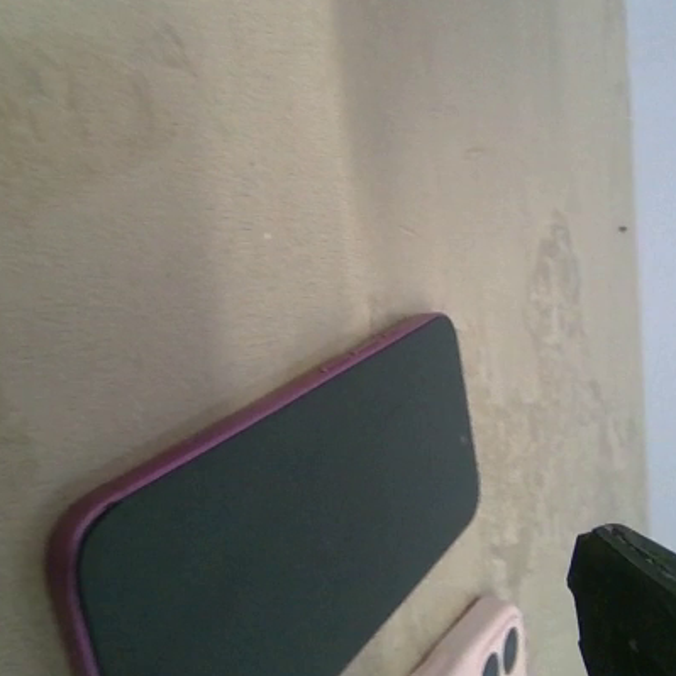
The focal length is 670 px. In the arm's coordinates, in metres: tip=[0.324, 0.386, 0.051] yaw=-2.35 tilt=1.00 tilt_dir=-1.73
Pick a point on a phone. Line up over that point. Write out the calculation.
Phone: pixel (222, 578)
Spot straight below the gripper: (133, 528)
Gap right in the image: about 0.023 m
Gap up in the image: about -0.014 m
Image right, in the arm's axes = (cos(yaw), sin(yaw)) = (cos(-2.35), sin(-2.35)) = (-0.703, -0.711)
Image up, in the arm's axes = (-sin(yaw), cos(yaw)) = (0.711, -0.703)
Move = gap right * image right + gap up * image up = 0.023 * (-0.703, -0.711) + (-0.014) * (0.711, -0.703) = (-0.026, -0.007) m
Target = tip + move = (0.324, 0.386) + (-0.026, -0.007) = (0.298, 0.379) m
Length of the move = sqrt((-0.026)^2 + (-0.007)^2) = 0.027 m
Already lined up (within 0.02 m)? 0.027 >= 0.02, so no
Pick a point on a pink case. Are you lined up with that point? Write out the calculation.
Pink case: pixel (75, 520)
Spot straight below the gripper: (133, 528)
Gap right in the image: about -0.009 m
Gap up in the image: about 0.002 m
Image right, in the arm's axes = (cos(yaw), sin(yaw)) = (cos(-2.35), sin(-2.35)) = (-0.703, -0.711)
Image up, in the arm's axes = (-sin(yaw), cos(yaw)) = (0.711, -0.703)
Move = gap right * image right + gap up * image up = -0.009 * (-0.703, -0.711) + 0.002 * (0.711, -0.703) = (0.008, 0.005) m
Target = tip + move = (0.324, 0.386) + (0.008, 0.005) = (0.332, 0.391) m
Length of the move = sqrt(0.008^2 + 0.005^2) = 0.009 m
Lined up (within 0.02 m)? 0.009 < 0.02, so yes
